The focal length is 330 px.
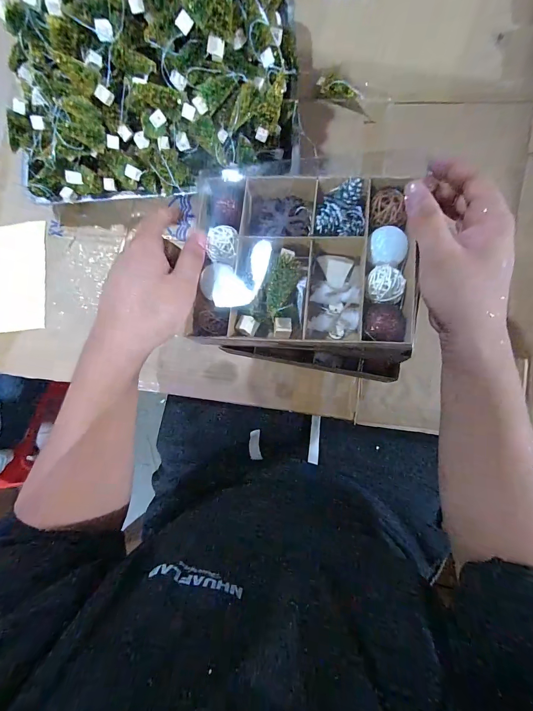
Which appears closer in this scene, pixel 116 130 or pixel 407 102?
pixel 116 130

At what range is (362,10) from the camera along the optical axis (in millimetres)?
554

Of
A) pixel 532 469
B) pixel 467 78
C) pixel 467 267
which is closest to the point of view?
pixel 467 267

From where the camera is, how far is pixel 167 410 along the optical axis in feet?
1.949

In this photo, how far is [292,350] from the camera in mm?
371

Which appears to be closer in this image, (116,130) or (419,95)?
(116,130)

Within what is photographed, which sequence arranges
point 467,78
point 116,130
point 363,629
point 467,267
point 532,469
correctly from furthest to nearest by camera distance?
point 467,78 > point 116,130 > point 363,629 > point 532,469 > point 467,267

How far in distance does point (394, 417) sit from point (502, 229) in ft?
0.995

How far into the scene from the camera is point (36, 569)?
11.13 inches

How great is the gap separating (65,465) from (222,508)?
0.200m

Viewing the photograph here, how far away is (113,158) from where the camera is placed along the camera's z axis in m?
0.455

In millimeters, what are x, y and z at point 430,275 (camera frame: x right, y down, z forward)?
(129, -62, 256)

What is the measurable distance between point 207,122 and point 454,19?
455 mm

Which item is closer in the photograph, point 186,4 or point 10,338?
point 186,4

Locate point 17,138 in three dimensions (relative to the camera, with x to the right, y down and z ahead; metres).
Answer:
(-0.368, -0.319, 0.481)

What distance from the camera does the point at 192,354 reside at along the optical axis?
1.683 ft

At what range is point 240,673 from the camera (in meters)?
0.323

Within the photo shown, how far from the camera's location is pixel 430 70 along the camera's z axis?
0.528m

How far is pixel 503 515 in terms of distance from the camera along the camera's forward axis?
0.291 meters

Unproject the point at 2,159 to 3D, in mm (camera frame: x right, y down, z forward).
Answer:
(-462, -344, 571)

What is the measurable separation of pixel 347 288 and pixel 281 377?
0.207m

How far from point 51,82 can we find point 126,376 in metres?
0.445

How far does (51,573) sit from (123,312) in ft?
0.792
